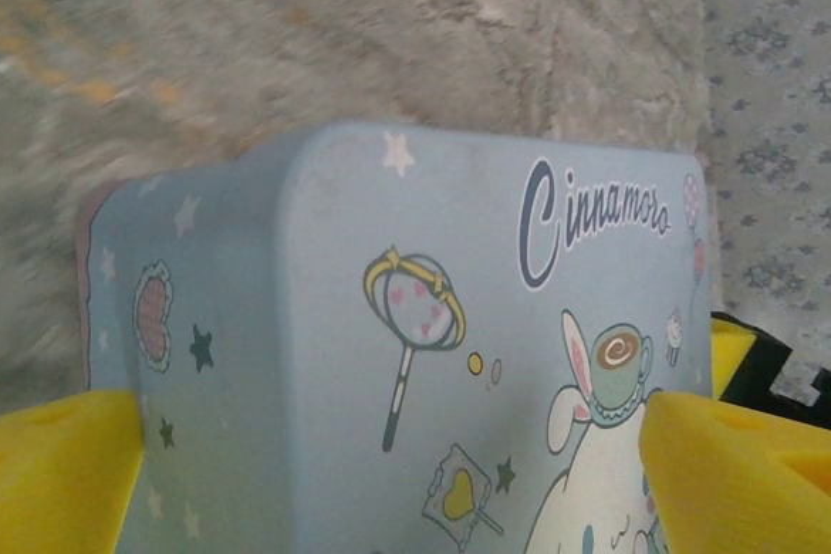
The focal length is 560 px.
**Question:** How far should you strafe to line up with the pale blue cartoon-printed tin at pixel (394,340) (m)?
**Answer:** 0.001 metres to the right.

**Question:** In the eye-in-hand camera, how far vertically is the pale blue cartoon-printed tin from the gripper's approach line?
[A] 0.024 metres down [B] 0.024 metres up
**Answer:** [B] 0.024 metres up

